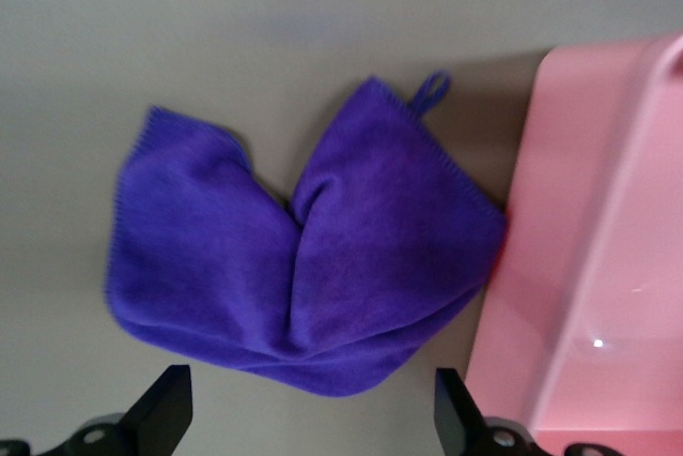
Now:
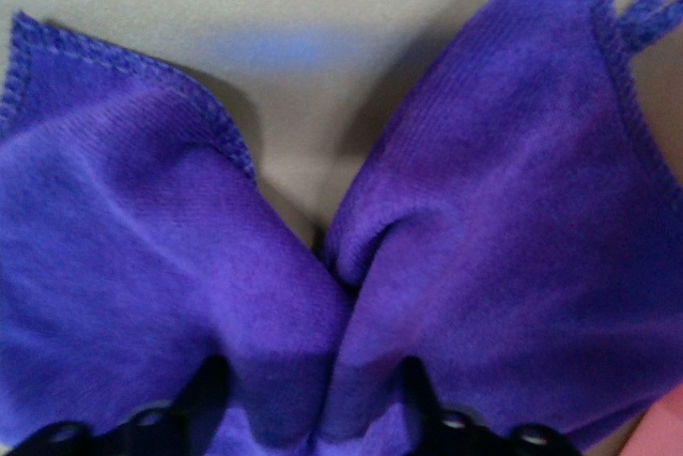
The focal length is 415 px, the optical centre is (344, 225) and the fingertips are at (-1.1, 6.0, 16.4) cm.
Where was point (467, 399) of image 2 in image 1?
[362, 283]
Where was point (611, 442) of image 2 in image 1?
[465, 319]
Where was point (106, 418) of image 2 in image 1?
[172, 310]
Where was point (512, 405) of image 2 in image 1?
[387, 286]
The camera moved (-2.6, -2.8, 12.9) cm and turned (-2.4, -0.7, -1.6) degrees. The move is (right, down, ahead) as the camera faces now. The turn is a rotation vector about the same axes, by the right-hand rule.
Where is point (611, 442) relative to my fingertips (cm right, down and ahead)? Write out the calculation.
In image 1: (465, 319)
Lens distortion: small
Without the rotation = (465, 319) rotated by (2.4, 0.7, 1.6) degrees = (467, 305)
Shift in x = 467 - 611 = -144 px
Pixels from centre = 467 - 344 = 123 px
Depth = (focal length · move right - pixels from centre · move ahead) / shift = (415 · (-2.6) - 123 · 12.9) / (-144) = (-1079 - 1586.7) / (-144) = -2665.7 / (-144) = 18.5 cm
Right of the camera ≈ 12.1 cm
Down from the camera ≈ 9.8 cm
From the fingertips = (right, down, depth) - fingertips = (12.1, 9.8, 18.5) - (-1.1, 6.0, 16.4) = (13.2, 3.8, 2.1) cm
Between the fingers? no
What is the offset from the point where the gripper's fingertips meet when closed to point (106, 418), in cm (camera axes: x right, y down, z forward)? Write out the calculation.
In image 1: (172, 310)
Lens distortion: small
Without the rotation = (172, 310) rotated by (2.4, 0.7, 1.6) degrees = (177, 287)
Shift in y = 287 - 418 = -131 px
Pixels from centre = 287 - 225 = 62 px
Depth = (focal length · move down - pixels from centre · move ahead) / shift = (415 · (-2.8) - 62 · 12.9) / (-131) = (-1162 - 799.8) / (-131) = -1961.8 / (-131) = 15.0 cm
Right of the camera = (x - centre x) · depth / focal length = (106 - 344) · 15.0 / 415 = -8.6 cm
Down from the camera = (y - centre y) · depth / focal length = (418 - 225) · 15.0 / 415 = 7.0 cm
From the fingertips = (right, down, depth) - fingertips = (-8.6, 7.0, 15.0) - (-1.1, 6.0, 16.4) = (-7.5, 1.0, -1.4) cm
Between the fingers? no
